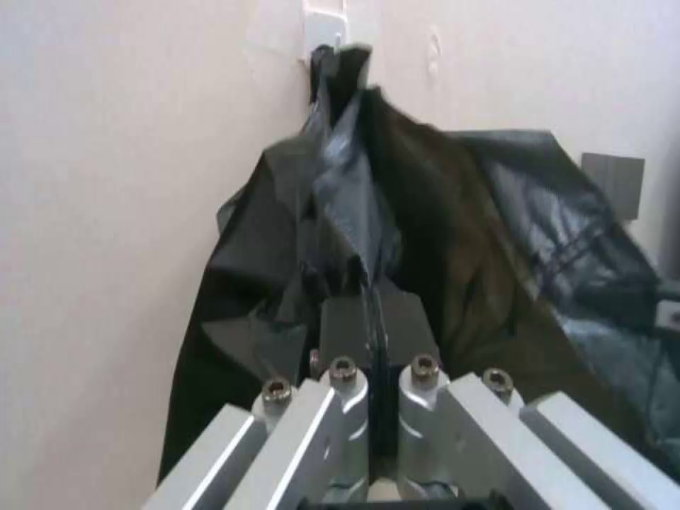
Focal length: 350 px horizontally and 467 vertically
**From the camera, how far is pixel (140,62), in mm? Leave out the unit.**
288

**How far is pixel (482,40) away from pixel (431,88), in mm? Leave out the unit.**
85

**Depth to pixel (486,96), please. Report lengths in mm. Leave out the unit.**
448

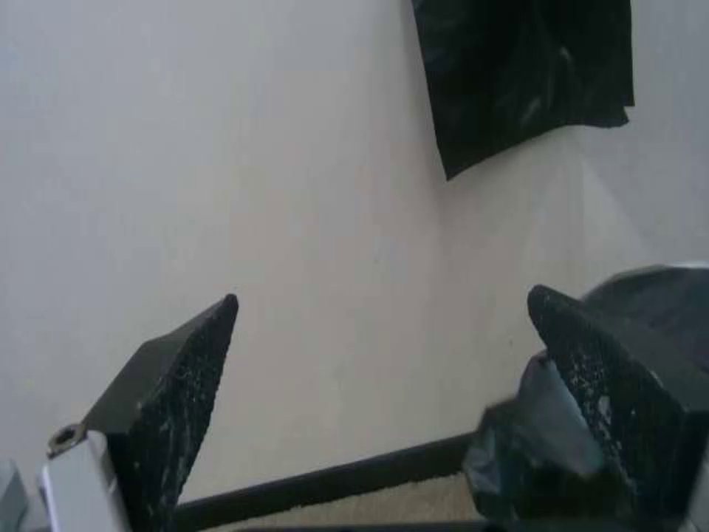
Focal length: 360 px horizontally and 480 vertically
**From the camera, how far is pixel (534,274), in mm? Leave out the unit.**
568

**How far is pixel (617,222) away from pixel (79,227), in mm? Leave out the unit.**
829

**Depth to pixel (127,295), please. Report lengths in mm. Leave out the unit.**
596

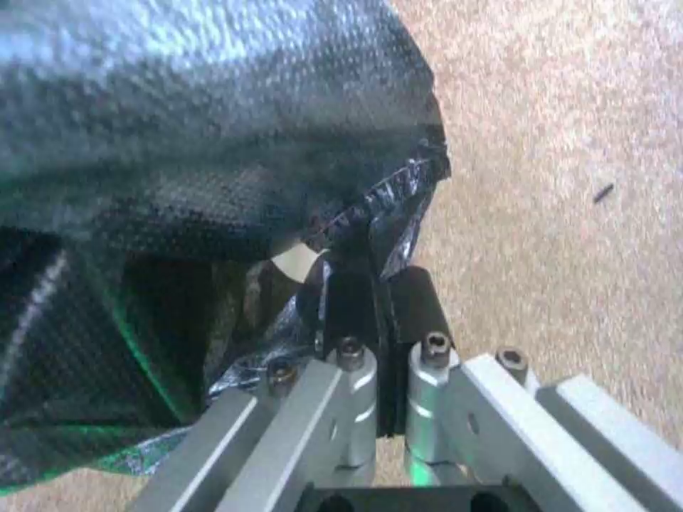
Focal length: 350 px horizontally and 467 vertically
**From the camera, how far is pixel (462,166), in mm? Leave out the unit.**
322

